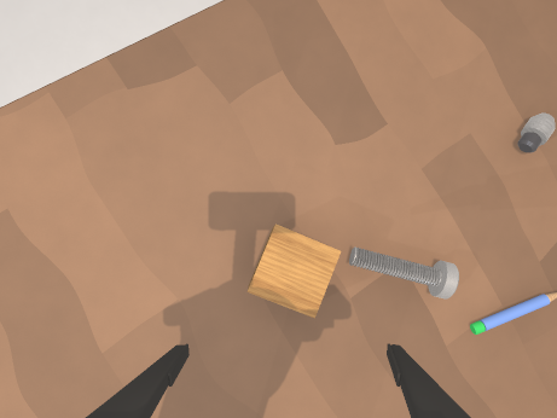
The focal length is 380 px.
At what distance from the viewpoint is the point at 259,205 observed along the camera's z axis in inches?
12.31

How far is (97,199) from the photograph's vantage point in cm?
30.6

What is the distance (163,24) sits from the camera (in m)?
1.291

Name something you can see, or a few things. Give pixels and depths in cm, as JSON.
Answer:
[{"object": "pen", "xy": [512, 312], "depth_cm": 30.6}, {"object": "block", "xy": [294, 271], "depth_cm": 25.9}, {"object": "bolt", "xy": [435, 277], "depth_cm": 29.2}, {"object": "plug", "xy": [537, 132], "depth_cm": 31.5}]

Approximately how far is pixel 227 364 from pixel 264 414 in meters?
0.050

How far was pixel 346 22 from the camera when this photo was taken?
334mm

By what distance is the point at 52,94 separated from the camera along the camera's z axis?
0.313 m

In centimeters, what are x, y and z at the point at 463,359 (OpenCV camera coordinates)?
(16.1, 13.1, 30.8)

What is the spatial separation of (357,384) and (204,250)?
0.167 meters

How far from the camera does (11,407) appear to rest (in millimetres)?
287

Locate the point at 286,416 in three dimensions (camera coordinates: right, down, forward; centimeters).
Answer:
(0.8, 16.7, 29.6)

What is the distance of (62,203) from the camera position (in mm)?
304

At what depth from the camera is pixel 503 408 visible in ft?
1.001

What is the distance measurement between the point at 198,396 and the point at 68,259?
0.145m
